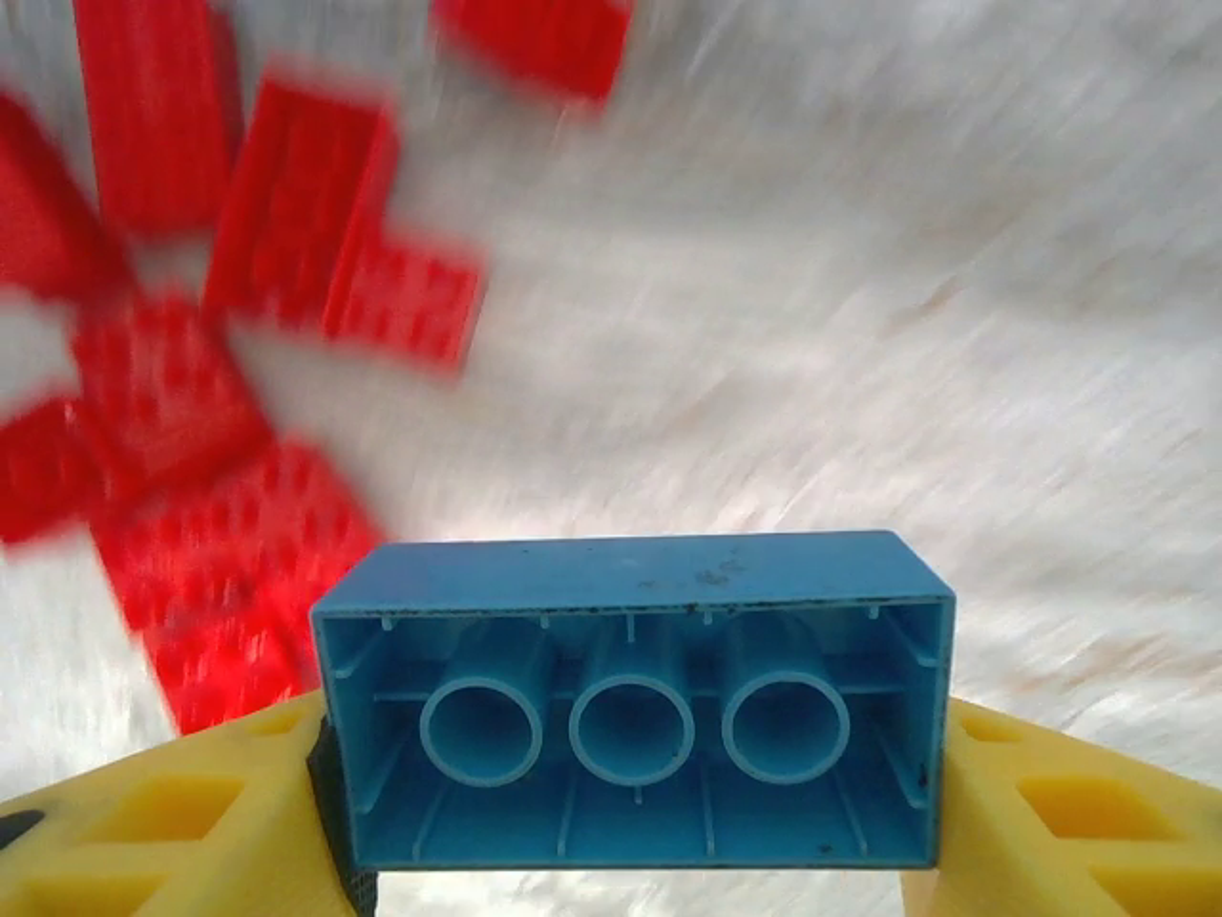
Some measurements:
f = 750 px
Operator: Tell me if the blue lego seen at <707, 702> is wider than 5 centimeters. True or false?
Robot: False.
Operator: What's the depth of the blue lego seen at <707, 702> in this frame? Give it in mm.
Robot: 81
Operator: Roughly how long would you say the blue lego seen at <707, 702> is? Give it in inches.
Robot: 2.4
